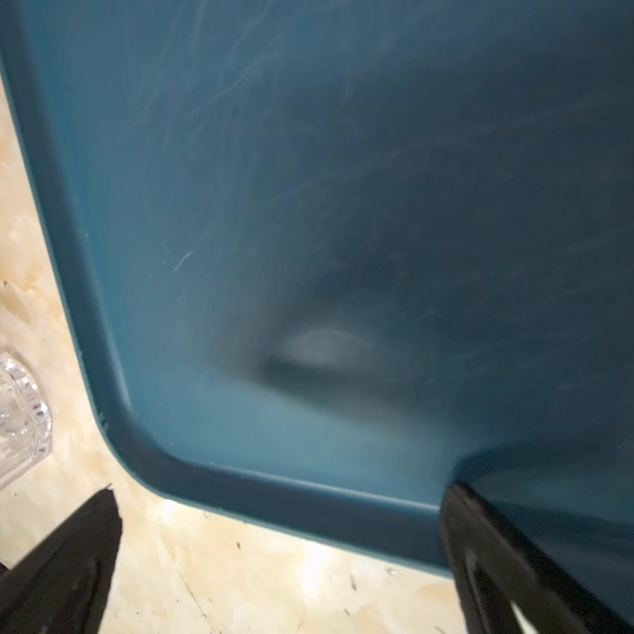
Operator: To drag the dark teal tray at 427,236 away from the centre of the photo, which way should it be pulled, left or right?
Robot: Right.
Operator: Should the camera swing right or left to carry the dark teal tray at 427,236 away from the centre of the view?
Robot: Left.
